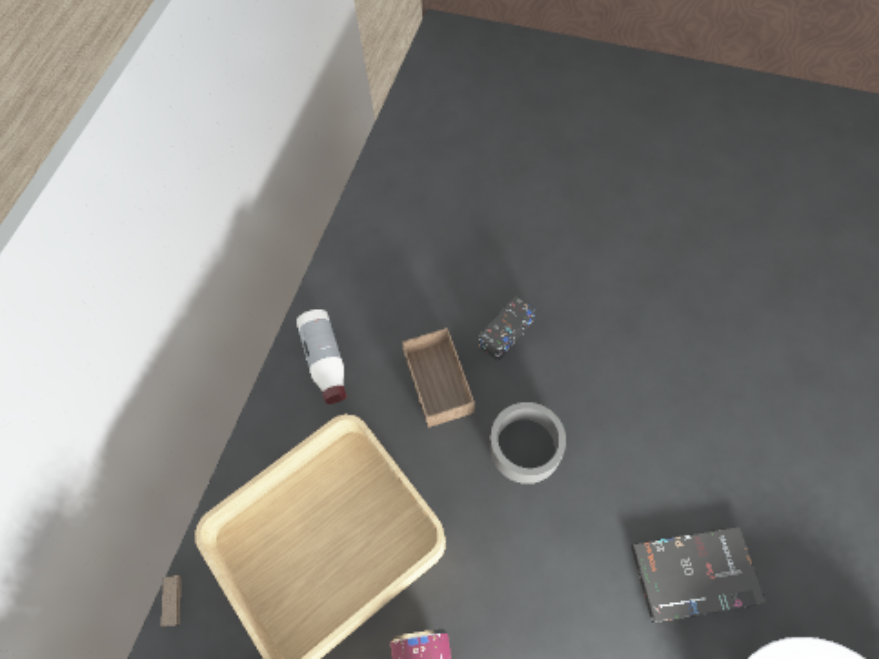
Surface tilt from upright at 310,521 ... 90°
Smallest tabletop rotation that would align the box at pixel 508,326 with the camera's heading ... 45°
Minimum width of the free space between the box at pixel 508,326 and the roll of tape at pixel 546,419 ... 78 mm
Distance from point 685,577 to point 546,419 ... 240 mm
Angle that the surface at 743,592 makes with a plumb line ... 90°
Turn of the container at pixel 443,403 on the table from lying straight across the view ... 72°
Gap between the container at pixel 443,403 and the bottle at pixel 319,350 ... 85 mm
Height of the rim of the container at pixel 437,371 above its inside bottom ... 41 mm
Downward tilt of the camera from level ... 66°
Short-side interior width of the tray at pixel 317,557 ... 195 mm
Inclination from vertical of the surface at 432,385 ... 90°
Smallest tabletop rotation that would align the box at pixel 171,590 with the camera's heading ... 2°
